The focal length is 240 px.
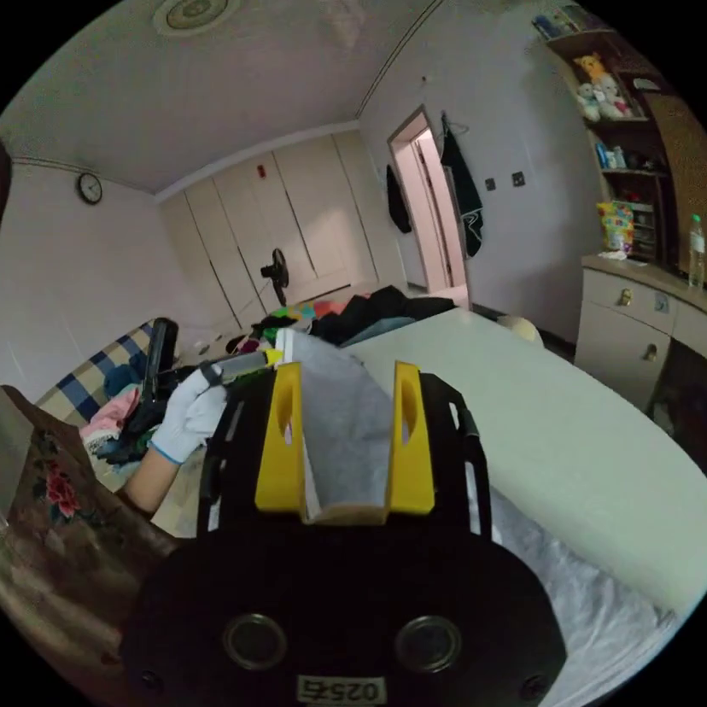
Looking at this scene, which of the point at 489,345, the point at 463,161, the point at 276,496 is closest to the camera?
the point at 276,496

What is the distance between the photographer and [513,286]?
172.1cm

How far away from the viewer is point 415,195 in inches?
100.05

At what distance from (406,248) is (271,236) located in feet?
6.173

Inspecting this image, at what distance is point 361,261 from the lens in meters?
3.324

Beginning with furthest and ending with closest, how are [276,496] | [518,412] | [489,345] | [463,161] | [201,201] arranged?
[201,201] → [463,161] → [489,345] → [518,412] → [276,496]

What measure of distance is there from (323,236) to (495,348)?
10.584ft

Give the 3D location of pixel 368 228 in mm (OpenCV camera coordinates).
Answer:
(215, -1775, 3158)

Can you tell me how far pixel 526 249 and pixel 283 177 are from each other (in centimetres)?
306.8

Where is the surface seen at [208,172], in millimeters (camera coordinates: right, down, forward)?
(-2033, -2599, 2489)

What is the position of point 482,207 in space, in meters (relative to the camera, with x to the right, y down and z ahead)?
(1.100, -1.255, 1.680)

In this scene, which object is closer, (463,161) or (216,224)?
(463,161)

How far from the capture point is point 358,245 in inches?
127.20

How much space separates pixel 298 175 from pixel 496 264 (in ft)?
9.092

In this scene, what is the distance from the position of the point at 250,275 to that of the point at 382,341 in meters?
3.203

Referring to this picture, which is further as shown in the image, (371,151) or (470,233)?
(371,151)

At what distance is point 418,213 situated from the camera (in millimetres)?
2627

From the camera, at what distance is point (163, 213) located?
252.5 centimetres

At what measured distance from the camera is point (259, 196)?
2775 millimetres

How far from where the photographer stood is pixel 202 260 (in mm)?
2928

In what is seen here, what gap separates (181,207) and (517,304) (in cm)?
430.4

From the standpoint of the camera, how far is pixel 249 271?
3.130 metres

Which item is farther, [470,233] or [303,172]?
[303,172]
